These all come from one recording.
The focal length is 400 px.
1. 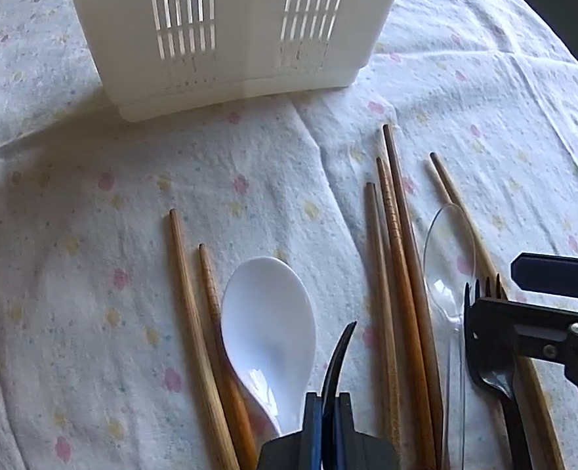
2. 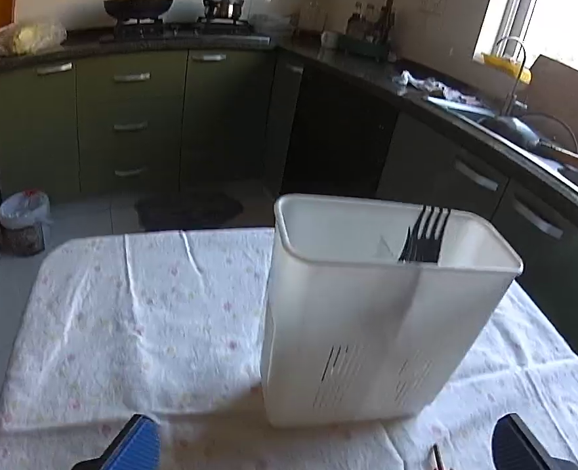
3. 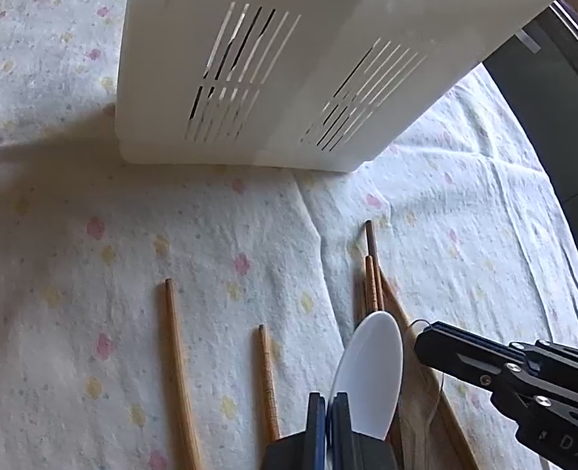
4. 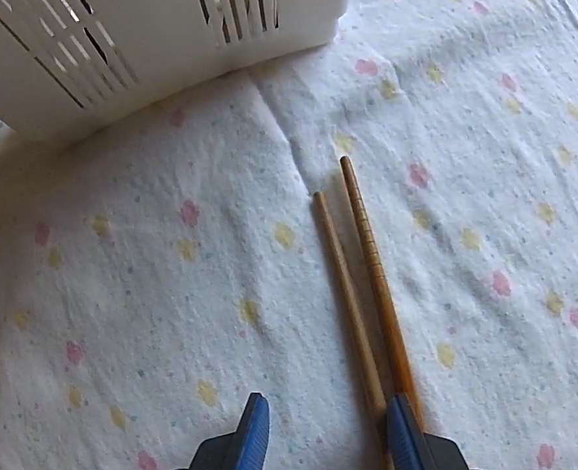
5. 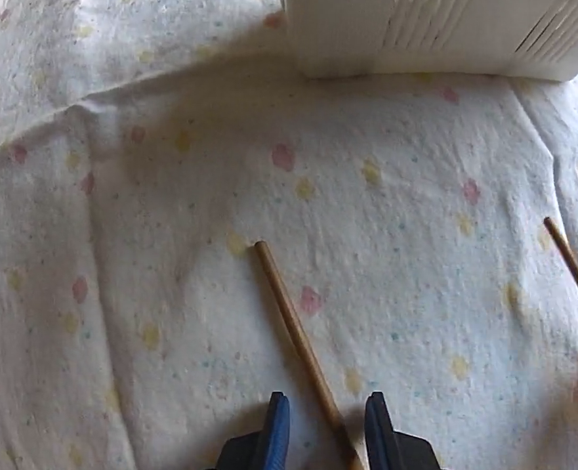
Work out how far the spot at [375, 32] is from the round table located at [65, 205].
12.6cm.
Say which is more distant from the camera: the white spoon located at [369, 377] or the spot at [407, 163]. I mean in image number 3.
The spot at [407, 163].
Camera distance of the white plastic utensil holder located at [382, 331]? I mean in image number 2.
21.7cm.
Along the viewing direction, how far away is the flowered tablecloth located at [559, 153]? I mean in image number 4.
14.1cm.
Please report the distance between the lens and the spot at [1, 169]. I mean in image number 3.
15.2cm.
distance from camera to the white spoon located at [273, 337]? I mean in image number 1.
15.5cm.
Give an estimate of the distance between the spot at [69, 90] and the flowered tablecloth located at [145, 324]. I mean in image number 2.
148.6cm.
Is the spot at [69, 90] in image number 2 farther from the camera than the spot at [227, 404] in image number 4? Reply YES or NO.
YES.
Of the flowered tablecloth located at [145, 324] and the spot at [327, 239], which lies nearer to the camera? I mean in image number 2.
The spot at [327, 239].
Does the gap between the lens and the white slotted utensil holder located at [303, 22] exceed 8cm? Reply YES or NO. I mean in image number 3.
YES.
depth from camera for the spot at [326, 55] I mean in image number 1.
18.8cm.
